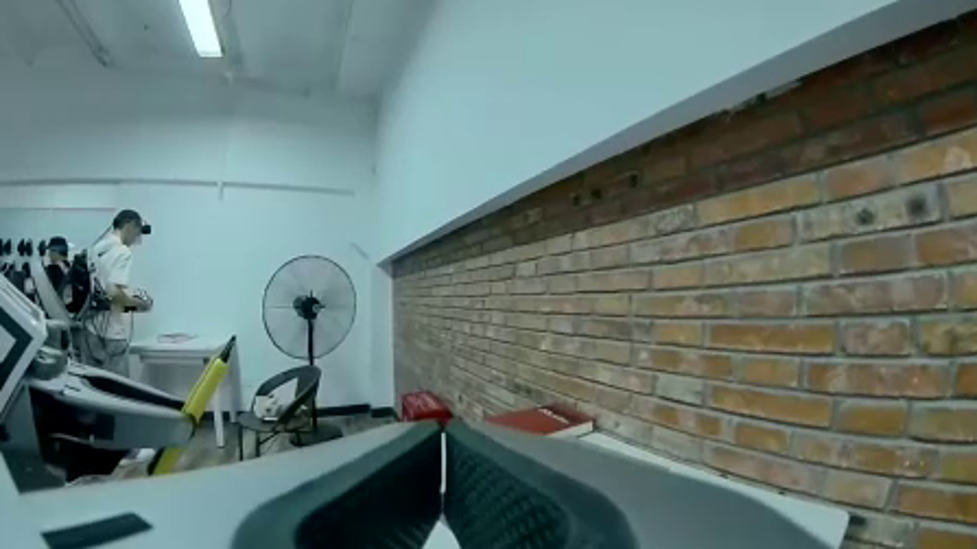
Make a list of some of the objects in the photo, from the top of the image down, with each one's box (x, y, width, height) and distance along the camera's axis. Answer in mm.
- black standing fan: [262, 256, 94, 109], 2258 mm
- white table: [129, 335, 111, 111], 1941 mm
- black chair: [236, 365, 85, 94], 1654 mm
- red box: [402, 392, 50, 37], 1601 mm
- red box: [485, 405, 110, 32], 776 mm

